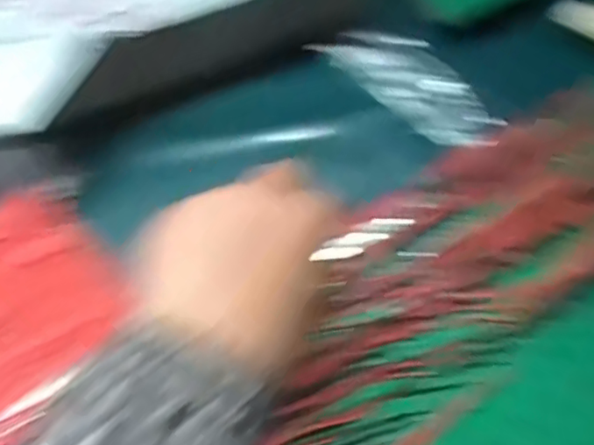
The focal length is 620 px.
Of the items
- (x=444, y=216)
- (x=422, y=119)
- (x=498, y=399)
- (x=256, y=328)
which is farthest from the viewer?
(x=422, y=119)

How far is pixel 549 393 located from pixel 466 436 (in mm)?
55

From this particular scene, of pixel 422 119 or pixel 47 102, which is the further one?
pixel 422 119

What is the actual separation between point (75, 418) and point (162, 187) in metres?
0.26

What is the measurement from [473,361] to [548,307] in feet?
0.19

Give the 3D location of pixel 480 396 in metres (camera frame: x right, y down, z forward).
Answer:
(0.102, 0.097, 0.344)

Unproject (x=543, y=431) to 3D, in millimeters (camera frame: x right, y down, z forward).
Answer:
(135, 114, 337)

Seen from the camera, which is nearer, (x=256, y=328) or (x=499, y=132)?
(x=256, y=328)

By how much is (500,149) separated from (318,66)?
14.2cm

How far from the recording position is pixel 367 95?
444 millimetres

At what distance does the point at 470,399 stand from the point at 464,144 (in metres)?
0.17

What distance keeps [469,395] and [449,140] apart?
0.18m

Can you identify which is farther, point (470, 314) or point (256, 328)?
point (470, 314)

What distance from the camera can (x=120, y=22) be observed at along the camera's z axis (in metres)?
0.39

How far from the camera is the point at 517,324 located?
360 mm

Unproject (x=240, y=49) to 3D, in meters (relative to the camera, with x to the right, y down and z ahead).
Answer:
(-0.042, -0.127, 0.454)

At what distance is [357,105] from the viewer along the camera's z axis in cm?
44.4

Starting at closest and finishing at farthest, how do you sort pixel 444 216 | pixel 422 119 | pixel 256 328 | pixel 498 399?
pixel 256 328
pixel 498 399
pixel 444 216
pixel 422 119

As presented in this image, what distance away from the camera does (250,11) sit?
0.44 m

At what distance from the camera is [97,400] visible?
19.9cm

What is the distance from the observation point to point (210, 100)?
471 millimetres

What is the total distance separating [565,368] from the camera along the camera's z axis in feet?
1.15

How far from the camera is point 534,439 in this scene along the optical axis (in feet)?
1.10
